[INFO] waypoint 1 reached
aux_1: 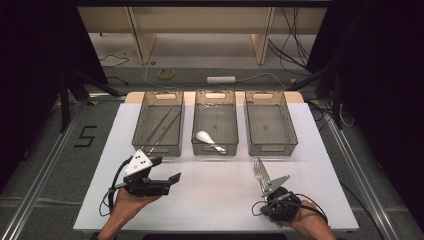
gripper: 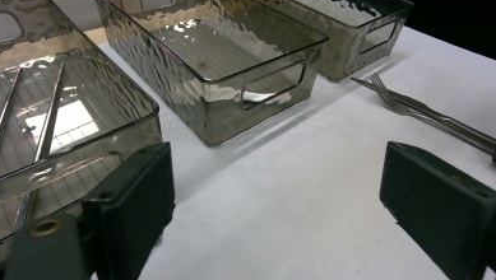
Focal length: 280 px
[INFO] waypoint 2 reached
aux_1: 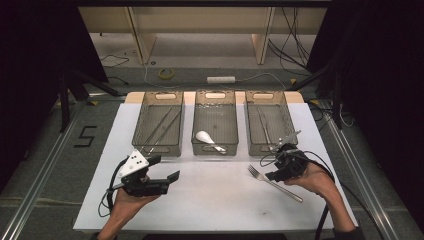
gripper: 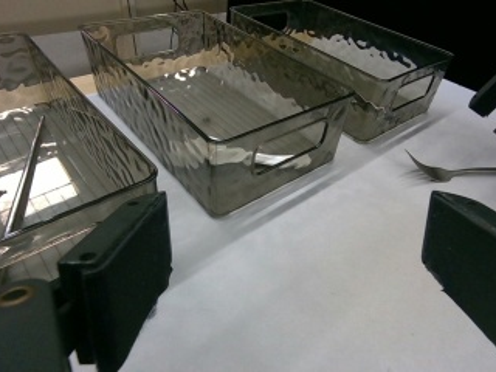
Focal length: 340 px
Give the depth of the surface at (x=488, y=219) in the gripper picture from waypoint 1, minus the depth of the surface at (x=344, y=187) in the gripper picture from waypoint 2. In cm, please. -25.4 cm
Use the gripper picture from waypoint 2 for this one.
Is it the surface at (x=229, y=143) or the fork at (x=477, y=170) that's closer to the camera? the surface at (x=229, y=143)
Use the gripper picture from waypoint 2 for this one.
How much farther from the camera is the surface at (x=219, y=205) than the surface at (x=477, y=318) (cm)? 19.1 cm
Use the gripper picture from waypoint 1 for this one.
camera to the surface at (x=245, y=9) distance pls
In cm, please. 36.7 cm
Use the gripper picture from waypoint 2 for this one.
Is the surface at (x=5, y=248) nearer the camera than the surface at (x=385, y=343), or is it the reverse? the surface at (x=5, y=248)
